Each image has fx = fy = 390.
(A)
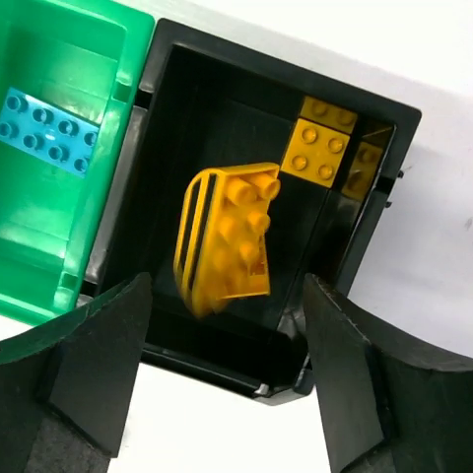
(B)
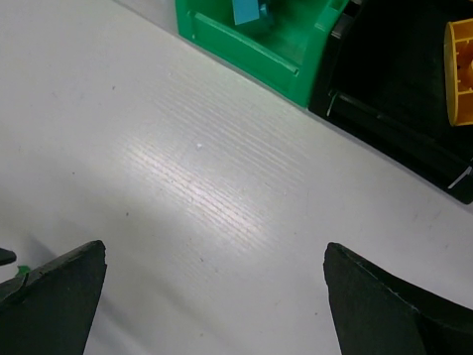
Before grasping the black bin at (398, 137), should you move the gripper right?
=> Yes
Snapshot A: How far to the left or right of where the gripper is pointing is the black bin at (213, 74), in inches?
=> 0.3 in left
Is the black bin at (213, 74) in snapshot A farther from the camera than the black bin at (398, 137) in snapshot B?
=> No
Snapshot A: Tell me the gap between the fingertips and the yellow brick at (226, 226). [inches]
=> 2.2 in
